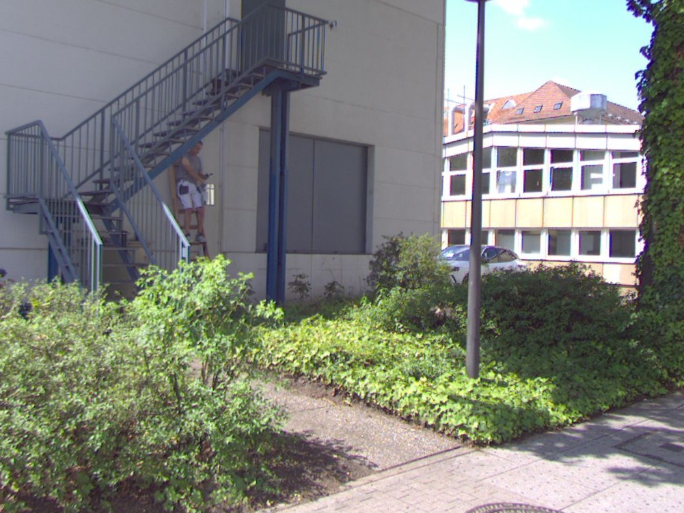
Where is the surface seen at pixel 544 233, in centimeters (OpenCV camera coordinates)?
(818, -88, 2861)

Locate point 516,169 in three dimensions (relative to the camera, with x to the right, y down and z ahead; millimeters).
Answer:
(7460, -3636, 30155)

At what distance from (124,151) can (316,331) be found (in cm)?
364

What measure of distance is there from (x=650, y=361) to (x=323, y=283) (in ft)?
24.6

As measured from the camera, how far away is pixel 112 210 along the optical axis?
912cm

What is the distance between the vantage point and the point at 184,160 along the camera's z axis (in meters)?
10.9

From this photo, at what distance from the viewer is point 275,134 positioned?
466 inches

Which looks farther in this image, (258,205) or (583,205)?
(583,205)

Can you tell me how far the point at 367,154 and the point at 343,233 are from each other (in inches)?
69.9

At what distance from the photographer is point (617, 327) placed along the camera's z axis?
7.15 meters

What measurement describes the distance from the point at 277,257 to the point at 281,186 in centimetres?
120

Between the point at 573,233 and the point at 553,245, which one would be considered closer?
the point at 573,233

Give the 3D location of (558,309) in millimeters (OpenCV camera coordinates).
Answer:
(2211, 529, 7272)

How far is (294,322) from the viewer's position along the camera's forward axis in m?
8.69

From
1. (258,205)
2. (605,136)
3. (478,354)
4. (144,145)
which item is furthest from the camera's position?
(605,136)

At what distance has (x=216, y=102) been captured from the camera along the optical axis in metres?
11.1

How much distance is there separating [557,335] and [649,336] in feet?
2.86

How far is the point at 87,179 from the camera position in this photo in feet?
33.4

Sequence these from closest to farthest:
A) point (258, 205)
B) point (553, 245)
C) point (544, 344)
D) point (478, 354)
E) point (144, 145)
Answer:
1. point (478, 354)
2. point (544, 344)
3. point (144, 145)
4. point (258, 205)
5. point (553, 245)

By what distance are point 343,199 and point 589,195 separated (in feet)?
52.7

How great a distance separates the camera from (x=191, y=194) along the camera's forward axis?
36.1 ft

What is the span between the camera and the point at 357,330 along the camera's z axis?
740 centimetres

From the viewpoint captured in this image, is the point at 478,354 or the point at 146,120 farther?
the point at 146,120
